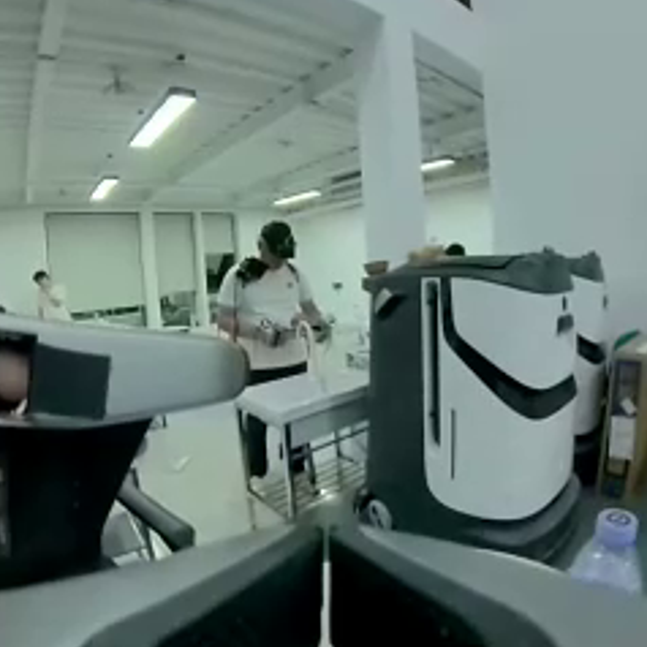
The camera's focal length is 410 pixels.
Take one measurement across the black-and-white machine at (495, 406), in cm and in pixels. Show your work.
True size: about 70.3 cm
Edge pixels: (368, 406), (572, 406)
Size in pixels = 572 - 368 = 204 px
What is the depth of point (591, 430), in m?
1.644
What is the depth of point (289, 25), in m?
2.197
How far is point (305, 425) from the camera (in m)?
1.672
